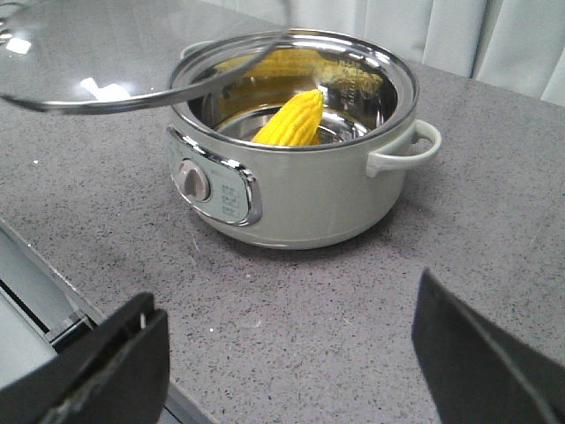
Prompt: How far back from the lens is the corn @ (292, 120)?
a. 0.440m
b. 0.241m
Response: a

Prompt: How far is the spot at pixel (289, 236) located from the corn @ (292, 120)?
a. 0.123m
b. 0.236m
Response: a

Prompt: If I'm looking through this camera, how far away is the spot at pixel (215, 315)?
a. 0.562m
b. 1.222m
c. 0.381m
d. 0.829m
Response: c

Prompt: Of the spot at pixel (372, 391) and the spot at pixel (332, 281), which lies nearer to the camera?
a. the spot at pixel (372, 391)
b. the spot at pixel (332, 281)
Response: a

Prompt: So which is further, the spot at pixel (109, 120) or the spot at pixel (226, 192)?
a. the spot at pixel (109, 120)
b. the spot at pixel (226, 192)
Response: a

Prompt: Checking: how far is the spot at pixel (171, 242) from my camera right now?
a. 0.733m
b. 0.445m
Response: b

